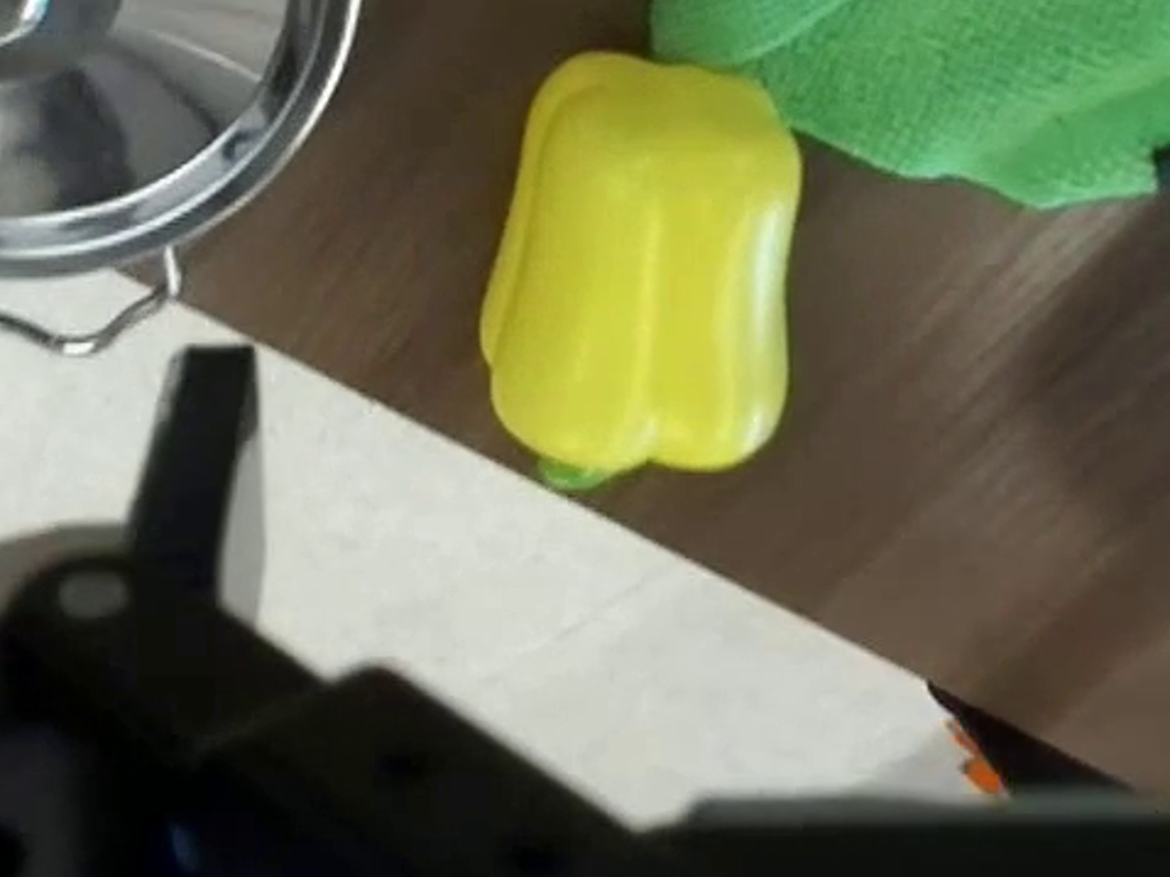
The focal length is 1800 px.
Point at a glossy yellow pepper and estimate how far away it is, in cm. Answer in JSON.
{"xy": [642, 265], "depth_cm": 25.2}
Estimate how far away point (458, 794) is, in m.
0.088
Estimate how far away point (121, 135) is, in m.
0.244
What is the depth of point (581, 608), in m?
1.272
